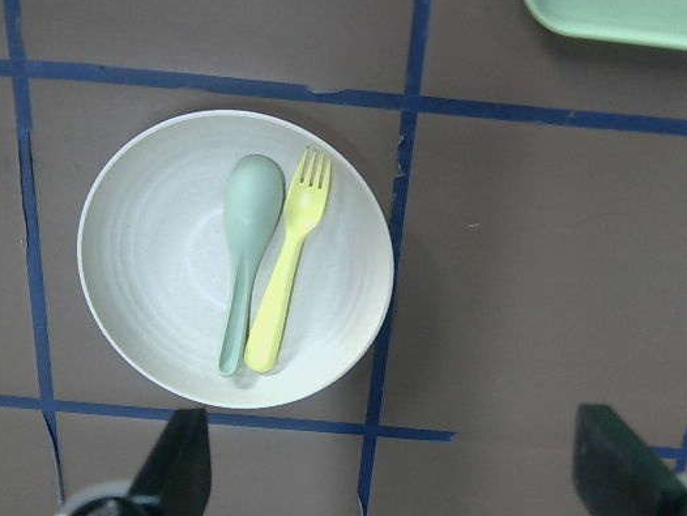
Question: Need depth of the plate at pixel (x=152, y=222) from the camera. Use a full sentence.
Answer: From where the picture was taken, the plate at pixel (x=152, y=222) is about 39.7 cm away.

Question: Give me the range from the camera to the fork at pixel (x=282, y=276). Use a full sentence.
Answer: As far as I can tell, the fork at pixel (x=282, y=276) is 40.0 cm from the camera.

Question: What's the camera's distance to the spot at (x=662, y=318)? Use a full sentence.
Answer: The distance between the lens and the spot at (x=662, y=318) is 42.4 cm.

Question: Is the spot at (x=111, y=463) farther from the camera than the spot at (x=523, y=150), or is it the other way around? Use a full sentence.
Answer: Out of the spot at (x=111, y=463) and the spot at (x=523, y=150), the one further from the camera is the spot at (x=111, y=463).

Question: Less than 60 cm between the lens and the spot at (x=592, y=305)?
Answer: Yes.

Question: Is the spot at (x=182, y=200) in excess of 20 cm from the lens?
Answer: Yes.

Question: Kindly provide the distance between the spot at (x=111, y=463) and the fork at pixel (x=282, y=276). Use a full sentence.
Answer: As the crow flies, the spot at (x=111, y=463) to the fork at pixel (x=282, y=276) is 21.1 cm.

